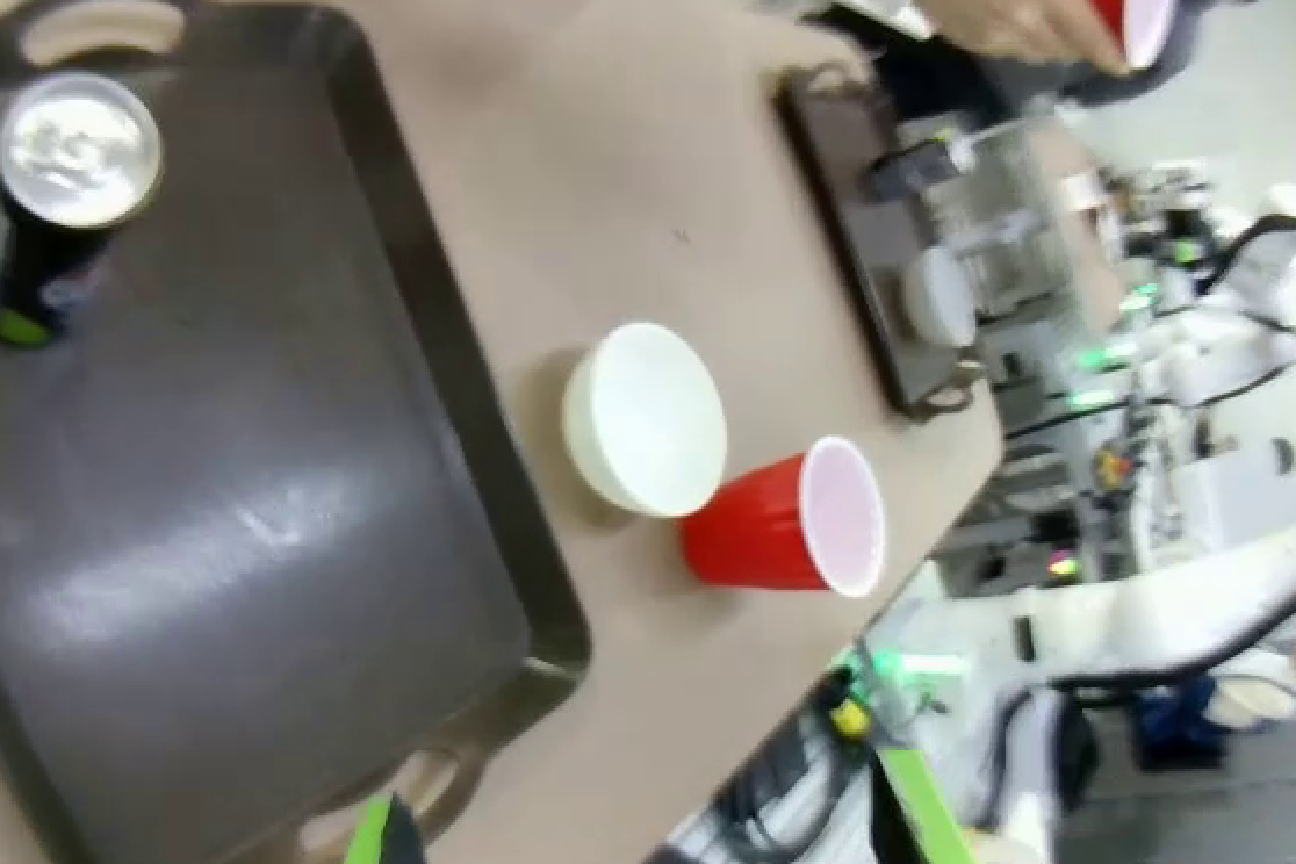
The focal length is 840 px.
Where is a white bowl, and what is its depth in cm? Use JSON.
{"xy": [642, 405], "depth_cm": 47.6}
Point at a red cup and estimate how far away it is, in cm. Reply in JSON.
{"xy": [802, 523], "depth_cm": 46.1}
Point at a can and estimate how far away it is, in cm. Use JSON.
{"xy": [80, 156], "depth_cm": 19.9}
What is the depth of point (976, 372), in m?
0.971
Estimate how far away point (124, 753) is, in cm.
27.8
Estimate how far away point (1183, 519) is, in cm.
230.6
